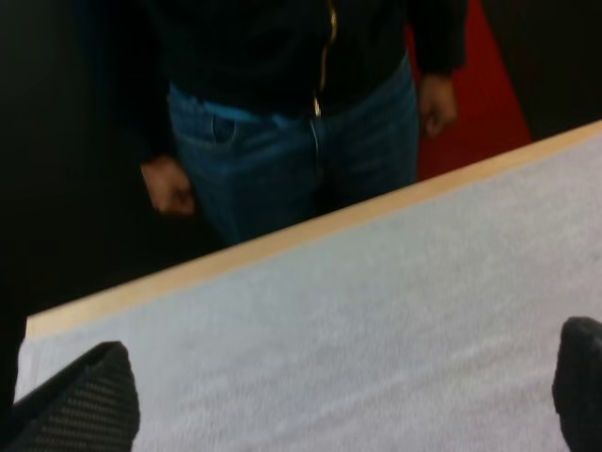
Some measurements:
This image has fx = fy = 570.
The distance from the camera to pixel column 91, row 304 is 70 cm.
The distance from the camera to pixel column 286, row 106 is 74 cm.
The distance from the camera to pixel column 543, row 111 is 144 cm.
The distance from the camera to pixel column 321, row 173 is 83 cm.
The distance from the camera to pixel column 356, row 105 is 77 cm.
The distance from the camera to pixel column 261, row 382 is 60 cm.
